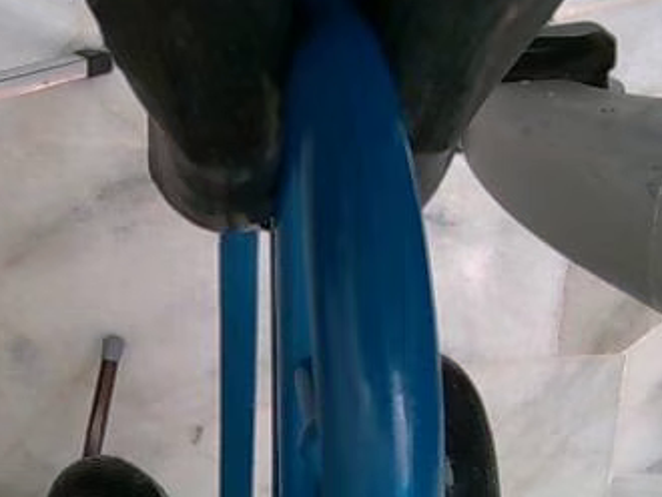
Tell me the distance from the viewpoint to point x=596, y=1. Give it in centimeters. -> 80.5 cm
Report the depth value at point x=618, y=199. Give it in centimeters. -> 29.4 cm
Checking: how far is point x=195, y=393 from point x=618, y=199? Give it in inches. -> 29.5 in
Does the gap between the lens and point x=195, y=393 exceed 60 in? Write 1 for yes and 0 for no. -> 0
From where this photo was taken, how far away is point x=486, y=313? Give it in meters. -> 0.958 m
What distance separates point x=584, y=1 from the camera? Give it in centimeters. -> 80.1 cm
